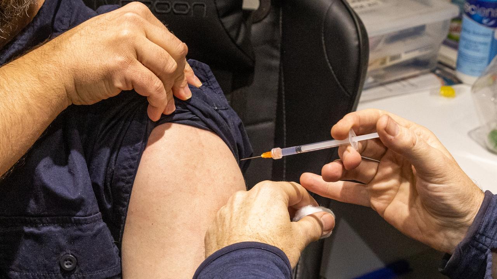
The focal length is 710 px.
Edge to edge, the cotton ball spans 3 cm.
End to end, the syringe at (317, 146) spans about 13 cm.
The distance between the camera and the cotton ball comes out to 65 cm.
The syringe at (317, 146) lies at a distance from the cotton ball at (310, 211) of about 6 cm.
